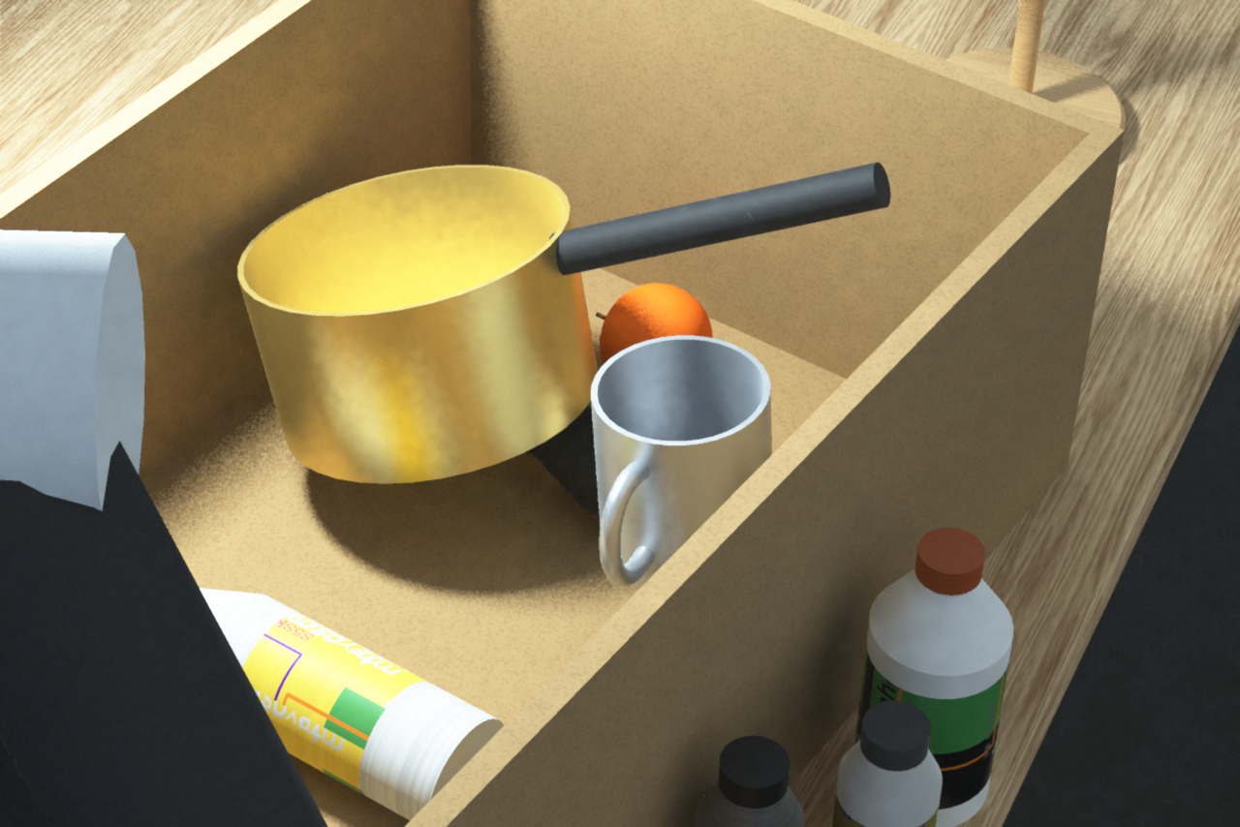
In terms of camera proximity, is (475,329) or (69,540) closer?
(69,540)

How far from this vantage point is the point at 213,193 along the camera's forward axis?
4.951 feet

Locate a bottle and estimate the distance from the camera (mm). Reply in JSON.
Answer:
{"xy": [889, 772], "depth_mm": 1299}

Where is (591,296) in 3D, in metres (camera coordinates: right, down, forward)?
(-0.016, -0.066, 1.684)

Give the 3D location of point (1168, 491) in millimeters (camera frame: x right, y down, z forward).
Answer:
(470, 67, 2550)

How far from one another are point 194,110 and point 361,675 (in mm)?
299

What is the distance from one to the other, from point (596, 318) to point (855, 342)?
0.152 metres

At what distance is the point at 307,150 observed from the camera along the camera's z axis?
5.141ft

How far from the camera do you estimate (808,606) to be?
52.66 inches

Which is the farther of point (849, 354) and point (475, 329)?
point (849, 354)

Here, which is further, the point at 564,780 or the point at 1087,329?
the point at 1087,329

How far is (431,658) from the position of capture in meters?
1.467

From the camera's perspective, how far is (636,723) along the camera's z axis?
1.220 meters

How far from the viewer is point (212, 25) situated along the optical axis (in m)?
1.884

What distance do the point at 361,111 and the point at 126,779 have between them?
89.2 centimetres

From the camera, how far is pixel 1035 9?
176.2cm

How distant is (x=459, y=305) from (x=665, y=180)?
0.245m

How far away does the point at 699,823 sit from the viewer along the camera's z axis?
1.283 metres
